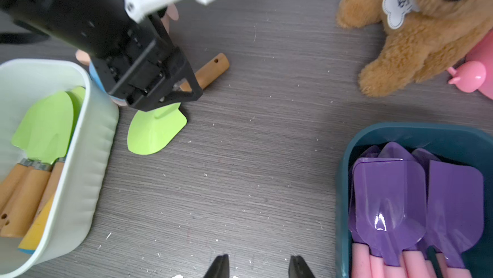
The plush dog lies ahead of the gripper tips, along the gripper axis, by 165 mm.
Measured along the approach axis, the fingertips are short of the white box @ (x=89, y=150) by 158 mm.
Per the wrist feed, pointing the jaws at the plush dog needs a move up.
